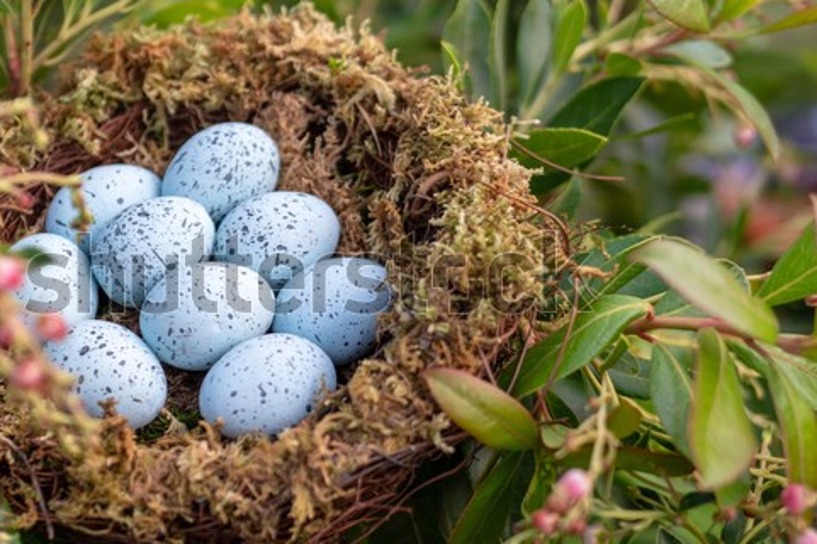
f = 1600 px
Along the viewing direction, how far away is the clutch of eggs?
[A] 4 inches
[B] 8 inches
[C] 15 inches
Answer: C
I'd like to know the distance between the surface at (x=284, y=26) and the pale blue egg near (x=265, y=385).
[A] 1 inch
[B] 2 inches
[C] 4 inches
Answer: C
Need depth of the pale blue egg near (x=265, y=385) from the camera.
[A] 22 inches
[B] 14 inches
[C] 9 inches
Answer: B
How far into the scene is the surface at (x=82, y=113), counting from the camera?
[A] 9 inches
[B] 5 inches
[C] 28 inches
[D] 16 inches
Answer: D
How much distance separates the camera from the surface at (x=284, y=26)?
[A] 16 inches
[B] 33 inches
[C] 7 inches
[D] 3 inches
Answer: A
How big is the depth gap between the surface at (x=364, y=147) and the surface at (x=355, y=509)?
[A] 2 inches
[B] 3 inches
Answer: B
Now find how far the surface at (x=82, y=113) is from the clutch of eggs near (x=202, y=286).
[A] 4 inches
[B] 2 inches
Answer: B
For the log: distance between the surface at (x=355, y=509) and the surface at (x=364, y=147)?
[A] 18 inches
[B] 9 inches
[C] 4 inches
[D] 2 inches
Answer: C
